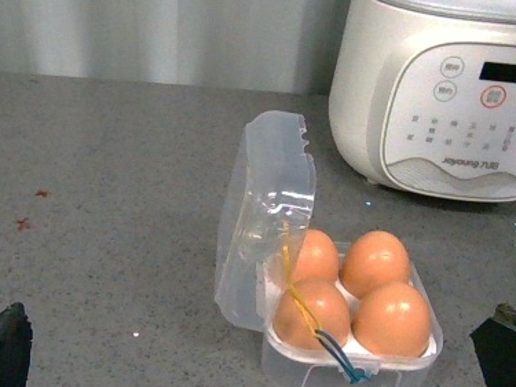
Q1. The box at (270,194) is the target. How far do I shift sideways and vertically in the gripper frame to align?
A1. 2.1 cm to the right, 4.7 cm down

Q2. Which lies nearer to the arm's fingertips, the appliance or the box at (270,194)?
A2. box

